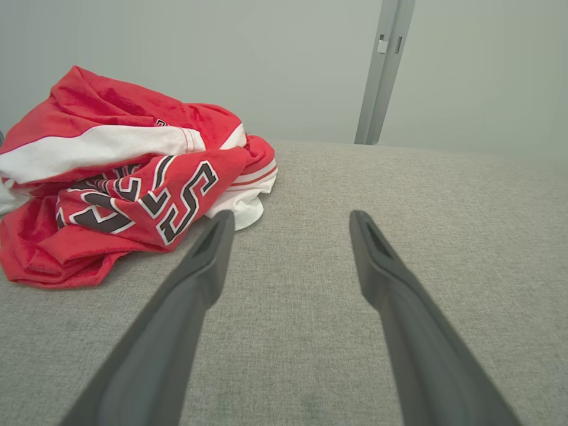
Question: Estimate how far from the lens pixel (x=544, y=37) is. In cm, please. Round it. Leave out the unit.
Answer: 62

